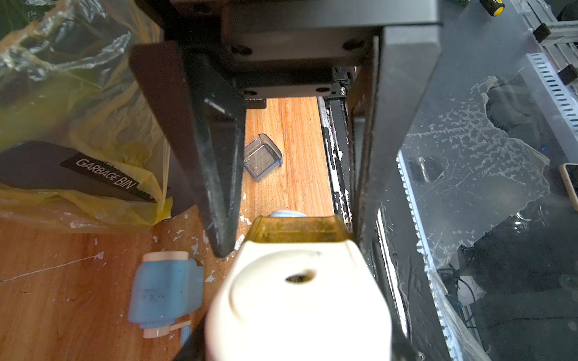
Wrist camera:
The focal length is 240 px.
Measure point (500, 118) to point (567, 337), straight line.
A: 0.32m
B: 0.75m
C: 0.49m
A: 0.32m
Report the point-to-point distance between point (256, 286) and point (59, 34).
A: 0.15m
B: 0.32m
A: 0.15m
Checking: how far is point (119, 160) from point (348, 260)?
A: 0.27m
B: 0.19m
B: 0.19m
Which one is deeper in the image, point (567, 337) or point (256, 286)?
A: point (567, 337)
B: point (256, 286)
A: point (567, 337)
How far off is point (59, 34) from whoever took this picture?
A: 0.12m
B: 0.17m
A: 0.12m
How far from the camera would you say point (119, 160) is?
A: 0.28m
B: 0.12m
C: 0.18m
C: 0.18m
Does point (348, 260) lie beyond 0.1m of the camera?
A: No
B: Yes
A: No
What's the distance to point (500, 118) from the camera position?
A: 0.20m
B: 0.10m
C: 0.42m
C: 0.42m
